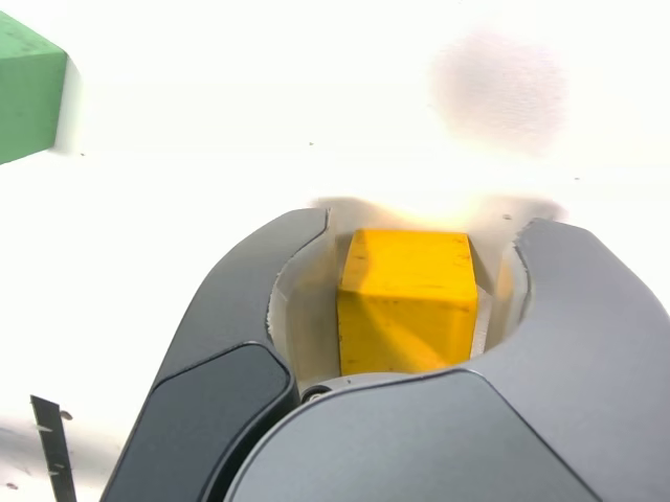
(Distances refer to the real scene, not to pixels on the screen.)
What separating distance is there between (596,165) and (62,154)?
18.9 centimetres

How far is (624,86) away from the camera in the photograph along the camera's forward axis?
0.359ft

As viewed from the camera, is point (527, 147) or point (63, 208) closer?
point (527, 147)

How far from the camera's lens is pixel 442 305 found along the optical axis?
0.360 feet

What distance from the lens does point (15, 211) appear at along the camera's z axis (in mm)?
179

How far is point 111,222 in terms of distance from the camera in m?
0.171

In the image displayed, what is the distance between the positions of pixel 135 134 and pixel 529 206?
0.456 ft

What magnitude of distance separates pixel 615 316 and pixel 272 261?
2.59 inches

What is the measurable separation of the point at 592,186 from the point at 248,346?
4.50 inches

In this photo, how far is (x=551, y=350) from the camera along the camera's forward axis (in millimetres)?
63

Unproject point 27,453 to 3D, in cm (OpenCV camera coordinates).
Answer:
(-22.8, 15.2, 30.4)

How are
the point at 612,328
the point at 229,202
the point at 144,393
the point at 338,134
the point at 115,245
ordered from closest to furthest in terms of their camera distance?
the point at 612,328 → the point at 338,134 → the point at 229,202 → the point at 115,245 → the point at 144,393

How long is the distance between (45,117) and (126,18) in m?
0.049

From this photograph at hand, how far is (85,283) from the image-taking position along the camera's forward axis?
19.5 cm

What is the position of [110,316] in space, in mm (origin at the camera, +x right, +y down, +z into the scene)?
(-112, 33, 205)

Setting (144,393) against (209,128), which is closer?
(209,128)

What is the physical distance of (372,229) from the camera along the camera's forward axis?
0.145 meters

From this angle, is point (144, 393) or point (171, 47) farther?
point (144, 393)

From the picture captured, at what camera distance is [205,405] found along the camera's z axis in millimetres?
65

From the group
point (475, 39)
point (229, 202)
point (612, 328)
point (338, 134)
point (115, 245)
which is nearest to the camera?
point (612, 328)

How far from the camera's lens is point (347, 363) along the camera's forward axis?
0.125 meters

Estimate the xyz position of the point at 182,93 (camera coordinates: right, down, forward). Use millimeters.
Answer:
(-50, -53, 136)

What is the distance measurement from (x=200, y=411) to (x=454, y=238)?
0.328ft
